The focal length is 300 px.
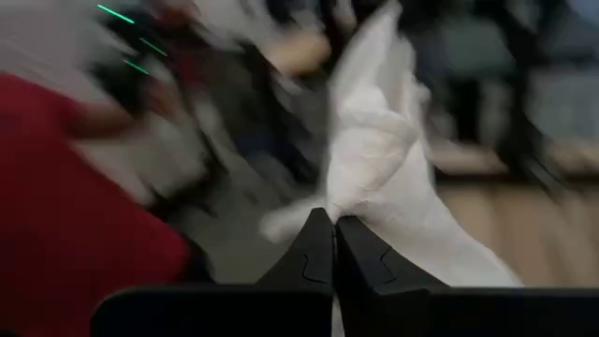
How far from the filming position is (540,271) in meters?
0.561

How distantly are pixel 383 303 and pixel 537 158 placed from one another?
85.0cm

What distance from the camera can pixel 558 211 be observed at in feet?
2.105

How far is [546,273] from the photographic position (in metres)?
0.553

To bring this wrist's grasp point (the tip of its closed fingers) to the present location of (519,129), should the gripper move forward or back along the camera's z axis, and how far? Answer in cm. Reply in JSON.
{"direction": "forward", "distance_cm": 55.4}

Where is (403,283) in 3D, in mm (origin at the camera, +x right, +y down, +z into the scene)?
(20, 22, 59)

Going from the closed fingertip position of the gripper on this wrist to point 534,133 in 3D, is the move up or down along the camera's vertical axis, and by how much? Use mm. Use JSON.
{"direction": "up", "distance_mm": 101}

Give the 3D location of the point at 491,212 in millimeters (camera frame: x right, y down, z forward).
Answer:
(437, 99, 691)

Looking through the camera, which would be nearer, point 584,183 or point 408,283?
point 408,283

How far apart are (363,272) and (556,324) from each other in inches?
1.36

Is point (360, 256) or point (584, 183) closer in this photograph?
point (360, 256)

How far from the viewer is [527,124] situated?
654 mm

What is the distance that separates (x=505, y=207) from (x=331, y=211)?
749 mm

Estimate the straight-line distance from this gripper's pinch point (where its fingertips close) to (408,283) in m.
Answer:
0.052

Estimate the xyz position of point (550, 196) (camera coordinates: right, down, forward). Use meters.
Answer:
(0.561, 0.059, 0.675)

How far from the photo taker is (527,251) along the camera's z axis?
59.6 centimetres

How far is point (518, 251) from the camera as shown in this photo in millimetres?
603

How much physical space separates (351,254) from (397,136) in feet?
0.218

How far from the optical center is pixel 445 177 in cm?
80.5

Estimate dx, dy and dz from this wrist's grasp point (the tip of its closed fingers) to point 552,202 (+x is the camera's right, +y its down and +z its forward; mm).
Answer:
(543, 54, 552)

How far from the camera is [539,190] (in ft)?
2.280

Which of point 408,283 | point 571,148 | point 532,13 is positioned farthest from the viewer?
point 571,148

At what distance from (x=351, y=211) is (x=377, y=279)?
0.043 m

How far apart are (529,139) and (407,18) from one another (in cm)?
55.6

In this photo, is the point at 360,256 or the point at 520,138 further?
the point at 520,138

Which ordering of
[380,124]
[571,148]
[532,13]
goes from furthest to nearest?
1. [571,148]
2. [532,13]
3. [380,124]

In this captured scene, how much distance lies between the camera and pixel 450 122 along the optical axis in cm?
100.0
